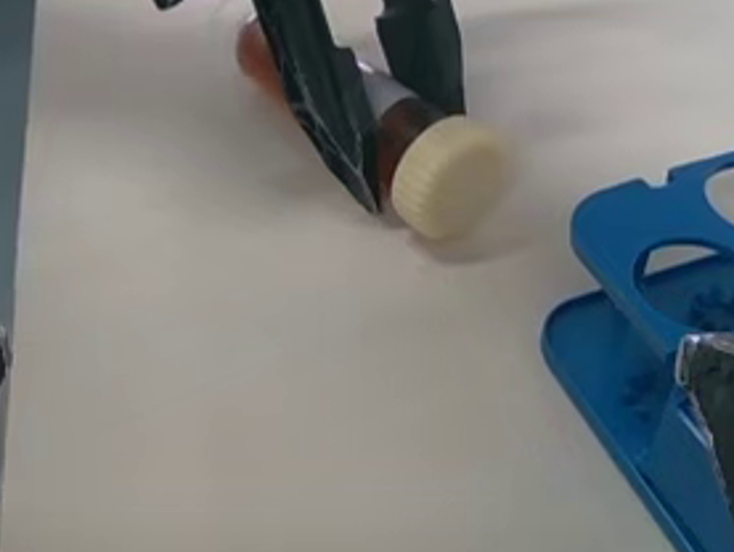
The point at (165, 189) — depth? 30.6 cm.
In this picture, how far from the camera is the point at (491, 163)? 28.0 cm.
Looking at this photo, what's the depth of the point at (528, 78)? 34.1 cm.
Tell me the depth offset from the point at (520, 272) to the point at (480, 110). 4.6 cm.
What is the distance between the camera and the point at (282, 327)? 27.1 cm.
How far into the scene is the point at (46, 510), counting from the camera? 23.3 cm.
